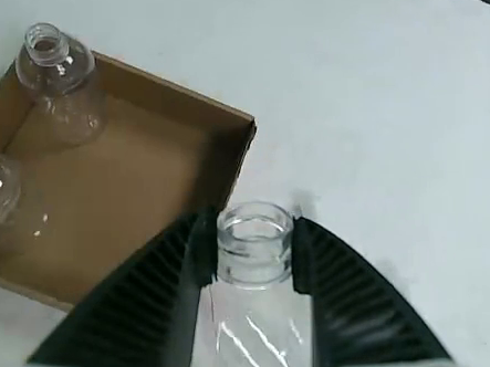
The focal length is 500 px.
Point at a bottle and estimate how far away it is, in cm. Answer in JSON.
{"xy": [56, 71], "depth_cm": 26.9}
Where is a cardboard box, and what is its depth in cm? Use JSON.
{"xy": [165, 159], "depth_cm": 36.9}
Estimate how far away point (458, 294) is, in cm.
36.9
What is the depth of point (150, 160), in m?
0.367
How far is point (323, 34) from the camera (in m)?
0.431
